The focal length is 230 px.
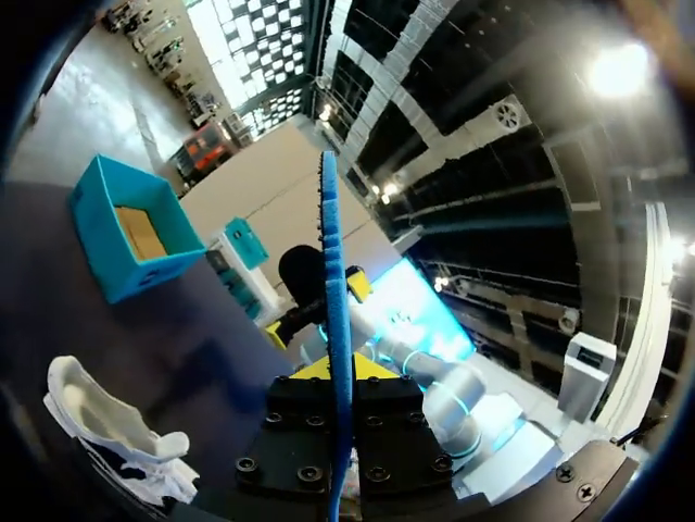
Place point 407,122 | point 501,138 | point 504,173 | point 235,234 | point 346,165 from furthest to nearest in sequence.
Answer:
point 346,165 > point 407,122 > point 504,173 > point 501,138 > point 235,234

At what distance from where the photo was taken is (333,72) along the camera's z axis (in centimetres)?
461.5

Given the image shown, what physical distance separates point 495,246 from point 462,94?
321.3 cm

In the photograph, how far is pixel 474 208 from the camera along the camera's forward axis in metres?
4.301

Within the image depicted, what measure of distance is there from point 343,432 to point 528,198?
4506 mm

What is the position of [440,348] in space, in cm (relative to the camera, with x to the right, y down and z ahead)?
(80.2, 69.3, 173.8)

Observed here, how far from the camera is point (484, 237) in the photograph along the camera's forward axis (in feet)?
14.565

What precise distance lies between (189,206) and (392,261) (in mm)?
2410

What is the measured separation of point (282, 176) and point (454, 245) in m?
4.890

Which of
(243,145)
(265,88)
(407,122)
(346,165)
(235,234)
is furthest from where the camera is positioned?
(346,165)

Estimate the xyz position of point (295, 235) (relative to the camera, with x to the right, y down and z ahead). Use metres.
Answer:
(-0.495, -0.310, 2.256)

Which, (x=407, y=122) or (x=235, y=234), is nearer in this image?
(x=235, y=234)

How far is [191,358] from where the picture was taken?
0.450 meters

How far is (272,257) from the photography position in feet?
7.317

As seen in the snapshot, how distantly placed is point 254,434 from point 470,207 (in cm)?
520.4

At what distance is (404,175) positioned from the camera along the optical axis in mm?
5436

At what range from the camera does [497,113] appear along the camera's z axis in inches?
90.58

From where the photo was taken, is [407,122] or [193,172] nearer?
[193,172]

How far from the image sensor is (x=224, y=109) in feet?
16.421

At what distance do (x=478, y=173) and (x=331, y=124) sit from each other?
5229mm

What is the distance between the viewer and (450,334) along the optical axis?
1.760m

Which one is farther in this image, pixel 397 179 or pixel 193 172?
pixel 397 179

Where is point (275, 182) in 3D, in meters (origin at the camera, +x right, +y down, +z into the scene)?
(-0.749, -0.900, 2.264)
